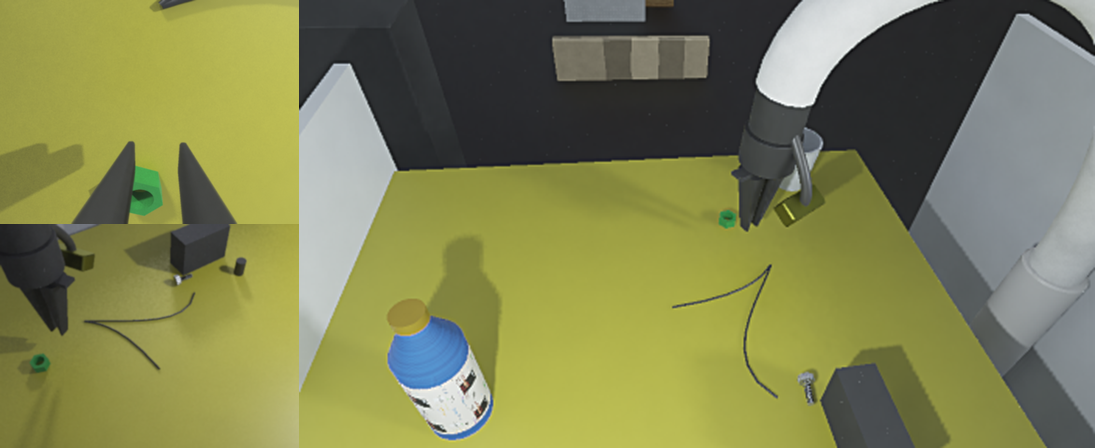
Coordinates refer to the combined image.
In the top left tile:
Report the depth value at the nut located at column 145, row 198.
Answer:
15.3 cm
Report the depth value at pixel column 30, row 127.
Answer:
13.3 cm
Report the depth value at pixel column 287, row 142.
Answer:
14.1 cm
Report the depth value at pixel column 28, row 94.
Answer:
12.4 cm
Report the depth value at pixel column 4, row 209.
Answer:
16.4 cm
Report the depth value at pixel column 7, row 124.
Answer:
13.2 cm
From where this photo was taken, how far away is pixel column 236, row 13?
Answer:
10.6 cm
